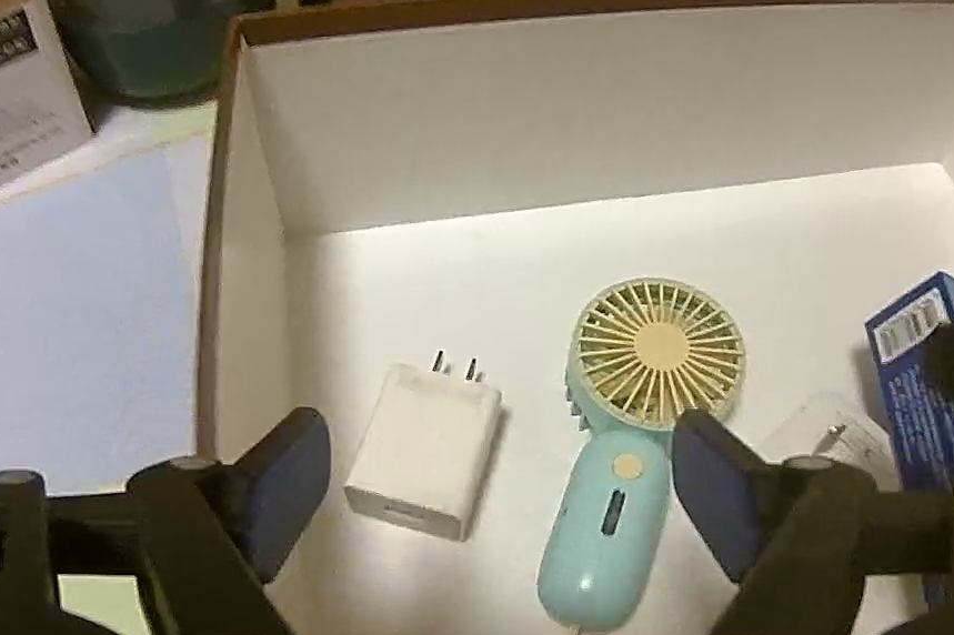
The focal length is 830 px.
Give your best guess for how wide the white plug charger at pixel (429, 433) is. (in millimetres) Return JSON.
Answer:
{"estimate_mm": 42}
At what distance from the camera does the fan at pixel (651, 353) appear (millimetres)? Return JSON.
Answer:
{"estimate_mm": 283}
How far is the white plug charger at pixel (429, 433) from me, looking through this camera (millimetres)? Return JSON.
Answer:
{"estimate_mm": 268}
